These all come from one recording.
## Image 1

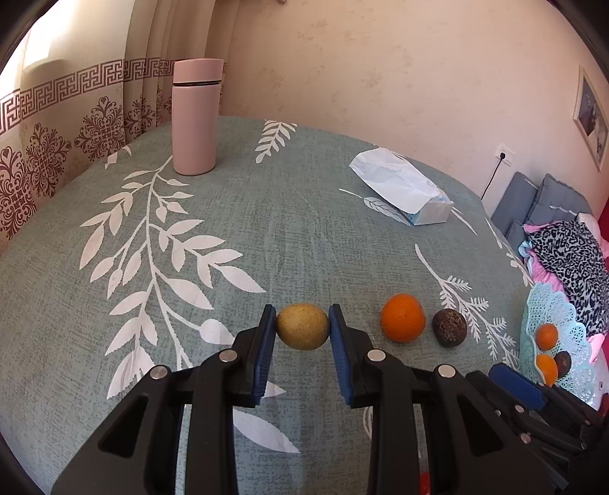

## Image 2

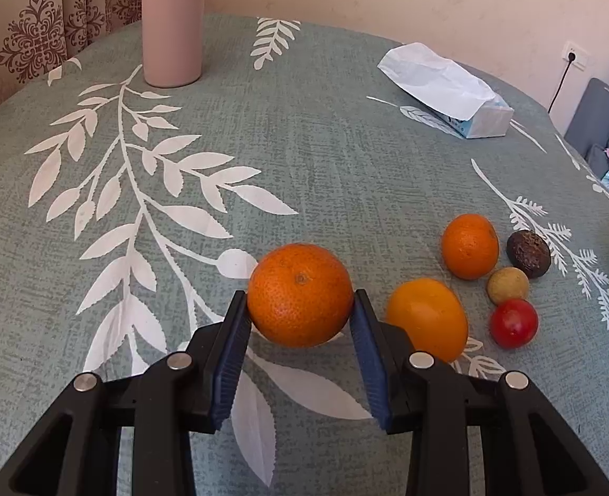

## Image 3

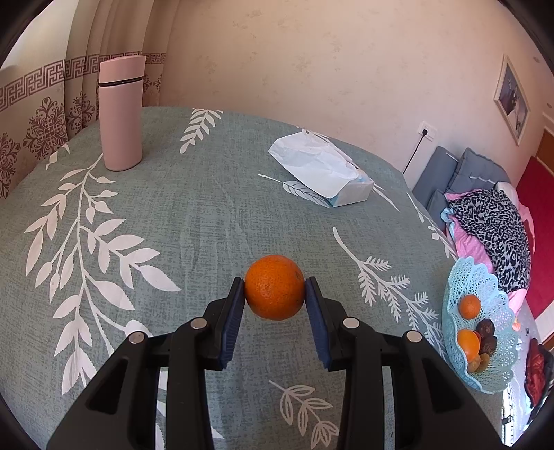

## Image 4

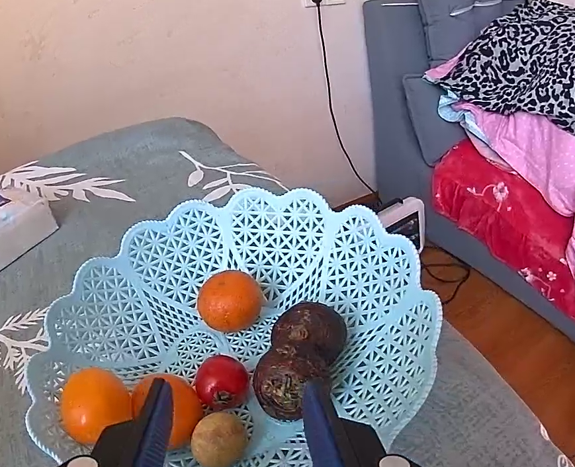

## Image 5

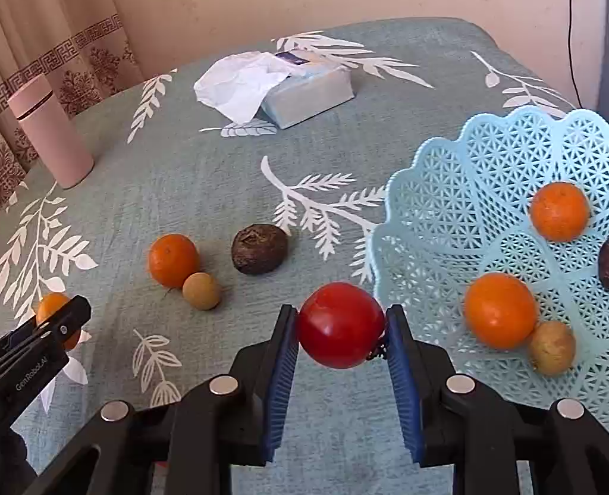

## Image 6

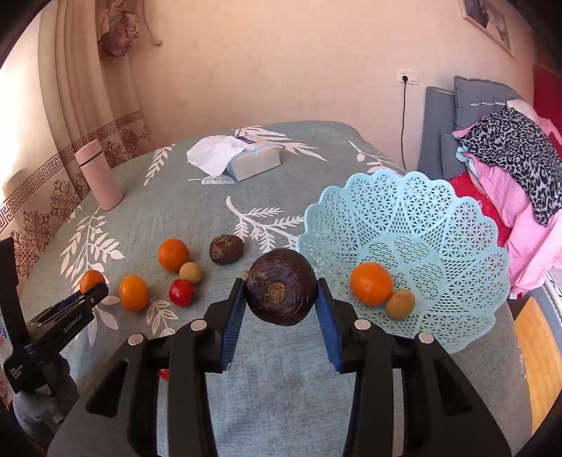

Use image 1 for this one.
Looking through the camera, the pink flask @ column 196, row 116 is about twenty-three centimetres away.
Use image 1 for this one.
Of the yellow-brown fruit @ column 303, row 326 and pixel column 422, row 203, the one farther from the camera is pixel column 422, row 203.
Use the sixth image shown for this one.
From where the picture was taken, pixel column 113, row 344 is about sixteen centimetres away.
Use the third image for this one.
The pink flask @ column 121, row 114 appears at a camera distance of nineteen centimetres.
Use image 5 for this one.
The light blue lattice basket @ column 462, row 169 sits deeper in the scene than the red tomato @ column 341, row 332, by eleven centimetres.
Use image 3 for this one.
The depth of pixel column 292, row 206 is twenty-seven centimetres.
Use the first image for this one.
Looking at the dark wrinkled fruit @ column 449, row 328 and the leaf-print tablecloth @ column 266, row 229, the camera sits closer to the dark wrinkled fruit.
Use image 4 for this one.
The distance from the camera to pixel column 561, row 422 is eighty-two centimetres.
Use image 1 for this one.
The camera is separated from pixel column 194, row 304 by sixteen centimetres.
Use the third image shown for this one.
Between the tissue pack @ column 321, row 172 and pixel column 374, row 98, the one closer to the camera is the tissue pack @ column 321, row 172.
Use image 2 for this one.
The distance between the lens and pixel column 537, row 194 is twenty-seven centimetres.
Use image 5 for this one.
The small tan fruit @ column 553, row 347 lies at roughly fourteen centimetres from the camera.
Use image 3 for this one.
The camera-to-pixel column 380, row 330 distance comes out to eighteen centimetres.
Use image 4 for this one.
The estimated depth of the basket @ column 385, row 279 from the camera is twenty-two centimetres.
